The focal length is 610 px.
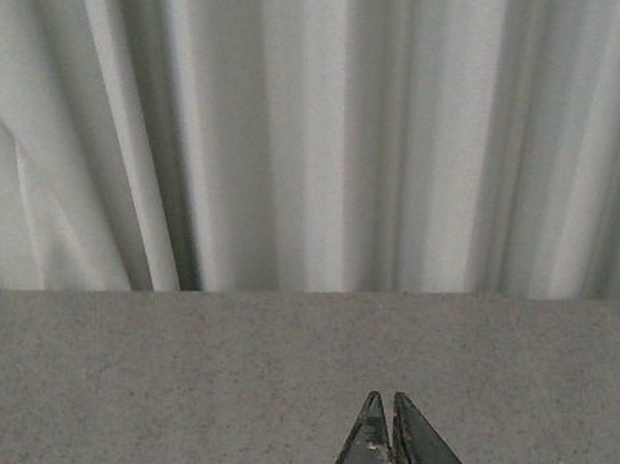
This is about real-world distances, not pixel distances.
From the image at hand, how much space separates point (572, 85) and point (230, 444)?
0.446 meters

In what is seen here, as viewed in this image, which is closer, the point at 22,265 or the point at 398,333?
the point at 398,333

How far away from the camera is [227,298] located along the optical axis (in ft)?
2.164

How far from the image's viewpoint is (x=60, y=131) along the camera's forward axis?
1.930 feet

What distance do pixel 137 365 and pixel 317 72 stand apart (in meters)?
0.322

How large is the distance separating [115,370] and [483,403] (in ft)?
1.084

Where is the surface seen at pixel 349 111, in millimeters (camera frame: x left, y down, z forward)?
(-38, -113, 582)

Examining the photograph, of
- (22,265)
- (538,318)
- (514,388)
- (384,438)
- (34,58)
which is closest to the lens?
(384,438)

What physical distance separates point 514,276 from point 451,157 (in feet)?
0.600

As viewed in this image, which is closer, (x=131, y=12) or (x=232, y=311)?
(x=131, y=12)

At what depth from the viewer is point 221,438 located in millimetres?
472

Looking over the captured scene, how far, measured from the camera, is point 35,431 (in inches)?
19.14

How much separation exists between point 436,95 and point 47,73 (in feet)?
1.192

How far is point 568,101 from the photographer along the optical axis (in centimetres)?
57.9

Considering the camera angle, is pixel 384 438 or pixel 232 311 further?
pixel 232 311

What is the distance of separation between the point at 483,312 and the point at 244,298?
0.255m

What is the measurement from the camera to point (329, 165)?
2.017 feet

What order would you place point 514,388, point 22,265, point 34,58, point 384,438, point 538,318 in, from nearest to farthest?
point 384,438 → point 514,388 → point 34,58 → point 538,318 → point 22,265

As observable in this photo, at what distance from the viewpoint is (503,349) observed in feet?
1.861

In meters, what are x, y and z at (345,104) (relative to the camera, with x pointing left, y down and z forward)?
(-0.033, -0.119, 0.576)

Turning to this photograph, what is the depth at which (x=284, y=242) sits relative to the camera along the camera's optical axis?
2.297 feet

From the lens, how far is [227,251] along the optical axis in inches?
26.25

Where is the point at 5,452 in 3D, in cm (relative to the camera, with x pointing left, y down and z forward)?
(23.9, 17.4, 46.7)
